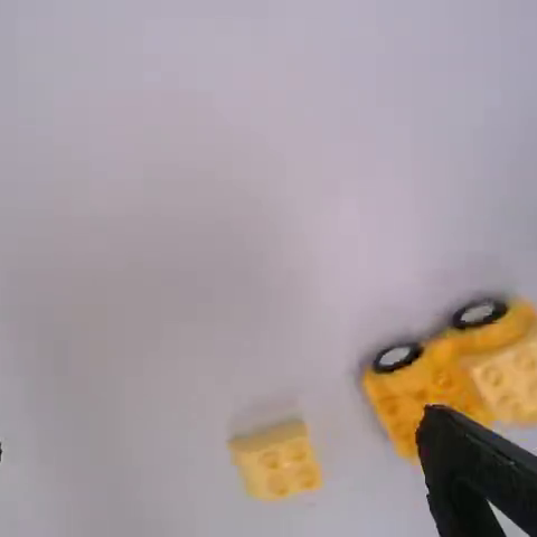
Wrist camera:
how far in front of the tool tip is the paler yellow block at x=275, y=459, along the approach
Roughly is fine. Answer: The paler yellow block at x=275, y=459: 10 cm.
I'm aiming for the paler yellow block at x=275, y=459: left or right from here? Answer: Going by the photo, right.
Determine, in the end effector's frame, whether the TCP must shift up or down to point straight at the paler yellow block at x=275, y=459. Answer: It's down in the gripper's frame.
